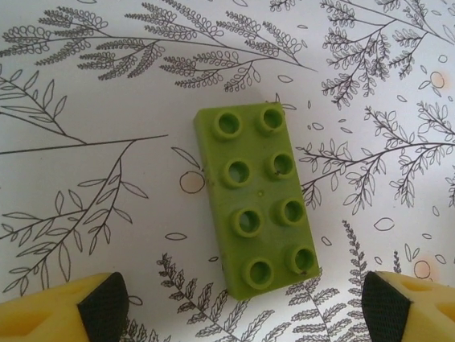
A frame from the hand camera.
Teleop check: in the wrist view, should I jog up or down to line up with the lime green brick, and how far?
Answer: Up 19 millimeters.
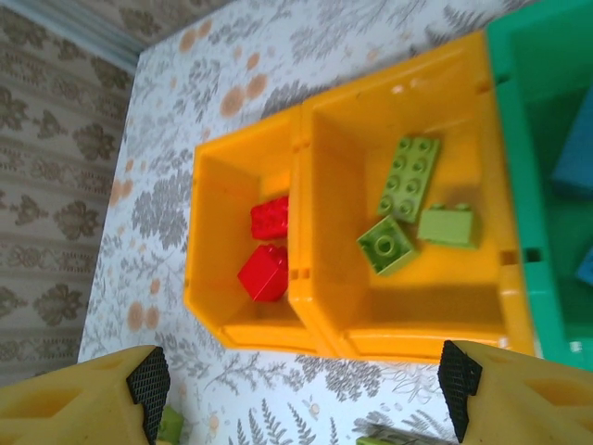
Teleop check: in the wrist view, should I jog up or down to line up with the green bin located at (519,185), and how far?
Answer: Up 18 millimeters.
